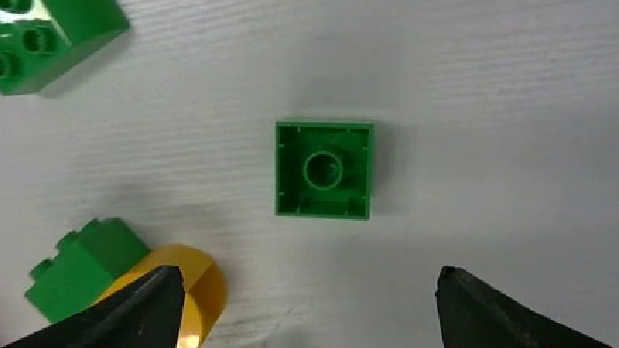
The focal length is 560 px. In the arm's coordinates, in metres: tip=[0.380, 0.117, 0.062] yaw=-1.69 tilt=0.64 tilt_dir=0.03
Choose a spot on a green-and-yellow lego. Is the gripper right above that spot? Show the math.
Green-and-yellow lego: pixel (108, 259)
Going straight down, the gripper lands at: (328, 221)
Error right in the image ≈ -0.075 m
Error up in the image ≈ -0.009 m
Image right, in the arm's axes = (cos(yaw), sin(yaw)) = (cos(-1.69), sin(-1.69)) = (-0.119, -0.993)
Image up, in the arm's axes = (-sin(yaw), cos(yaw)) = (0.993, -0.119)
Move = error right × image right + error up × image up = -0.075 × (-0.119, -0.993) + (-0.009) × (0.993, -0.119) = (0.000, 0.076) m
New position = tip + move = (0.380, 0.117) + (0.000, 0.076) = (0.380, 0.193) m
Length of the move = √(0.000² + 0.076²) = 0.076 m
Lined up (within 0.02 m)? 0.076 ≥ 0.02, so no
